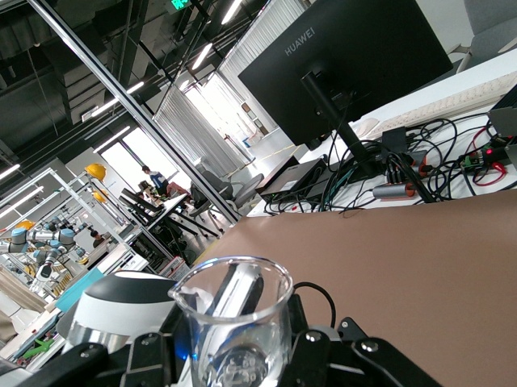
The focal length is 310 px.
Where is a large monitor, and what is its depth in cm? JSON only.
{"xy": [359, 54], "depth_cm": 77.3}
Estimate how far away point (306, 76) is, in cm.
80.2
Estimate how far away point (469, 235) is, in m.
0.469
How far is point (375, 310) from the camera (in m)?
0.478
